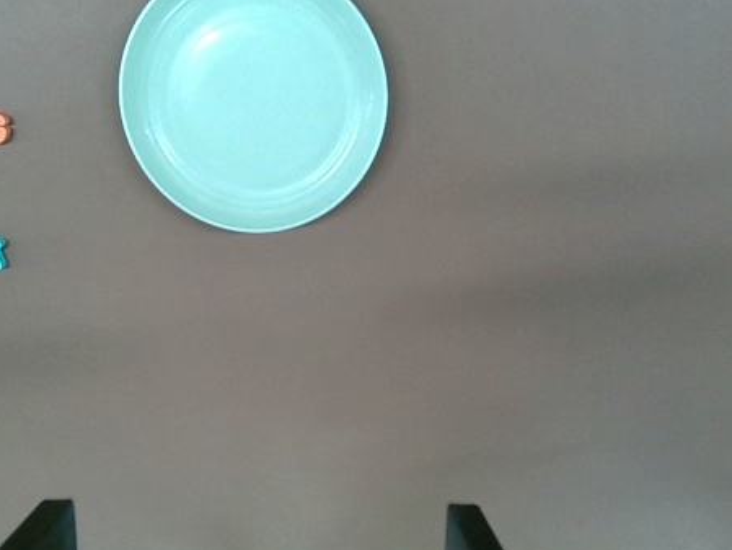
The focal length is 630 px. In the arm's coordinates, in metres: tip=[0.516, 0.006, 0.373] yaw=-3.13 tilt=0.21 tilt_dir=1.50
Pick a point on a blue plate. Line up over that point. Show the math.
Blue plate: at (256, 82)
Spot straight below the gripper: (297, 220)
Offset right in the image ≈ -0.029 m
Offset up in the image ≈ 0.104 m
Image right, in the arm's axes = (cos(yaw), sin(yaw)) = (cos(-3.13), sin(-3.13)) = (-1.000, -0.012)
Image up, in the arm's axes = (-sin(yaw), cos(yaw)) = (0.012, -1.000)
Move = offset right × image right + offset up × image up = -0.029 × (-1.000, -0.012) + 0.104 × (0.012, -1.000) = (0.030, -0.104) m
Target = tip + move = (0.516, 0.006) + (0.030, -0.104) = (0.546, -0.098) m
Distance to move = √(0.030² + (-0.104)²) = 0.108 m
Lined up before the move (within 0.02 m)? 0.108 ≥ 0.02, so no
